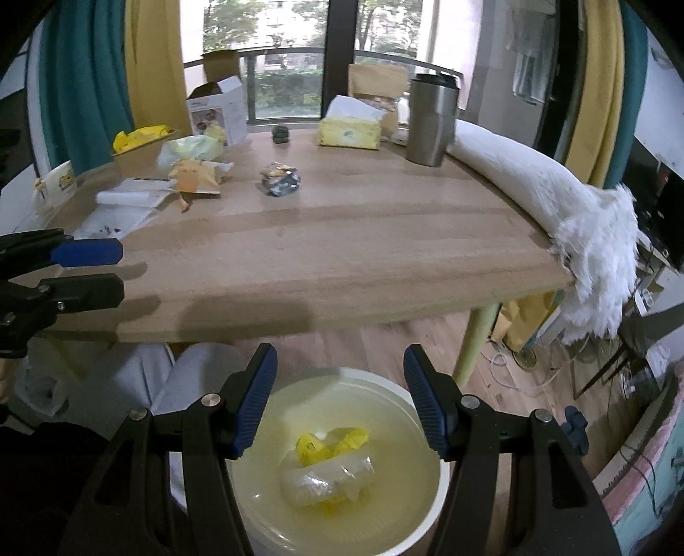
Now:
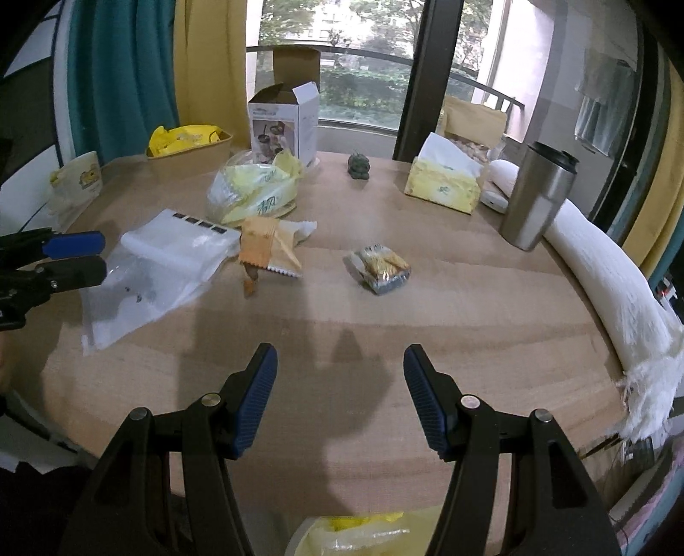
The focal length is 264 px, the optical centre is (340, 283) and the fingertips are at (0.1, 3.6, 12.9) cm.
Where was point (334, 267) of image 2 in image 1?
[248, 189]
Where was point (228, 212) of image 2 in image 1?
[171, 170]
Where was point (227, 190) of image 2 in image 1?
[170, 155]
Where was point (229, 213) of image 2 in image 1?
[173, 170]
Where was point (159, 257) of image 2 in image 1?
[120, 199]
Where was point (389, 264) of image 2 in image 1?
[280, 170]
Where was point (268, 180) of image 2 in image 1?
[200, 145]
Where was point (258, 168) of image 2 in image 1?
[193, 138]
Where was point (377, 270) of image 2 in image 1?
[271, 174]
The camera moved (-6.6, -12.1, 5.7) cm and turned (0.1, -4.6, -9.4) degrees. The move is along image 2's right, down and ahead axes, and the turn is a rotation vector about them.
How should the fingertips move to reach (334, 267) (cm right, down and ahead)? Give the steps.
Match in image 1: (248, 189)
Lens distortion: too large to triangulate
Depth by eye ≈ 25.9 cm
Right of the camera = (x - centre x) · depth / focal length = (334 - 340) · 25.9 / 264 = -0.6 cm
Down from the camera = (y - centre y) · depth / focal length = (267 - 283) · 25.9 / 264 = -1.6 cm
From the fingertips = (right, down, depth) - fingertips = (-0.6, -1.6, 25.9) - (0.1, 3.6, 12.9) = (-0.7, -5.2, 13.0) cm
Between the fingers? no
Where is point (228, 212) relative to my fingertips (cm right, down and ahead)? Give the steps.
Match in image 1: (171, 170)
Lens distortion: too large to triangulate
Depth by eye ≈ 25.4 cm
Right of the camera ≈ -11.9 cm
Down from the camera ≈ -7.4 cm
From the fingertips = (right, down, depth) - fingertips = (-11.9, -7.4, 25.4) - (0.1, 3.6, 12.9) = (-12.0, -11.0, 12.5) cm
Between the fingers? no
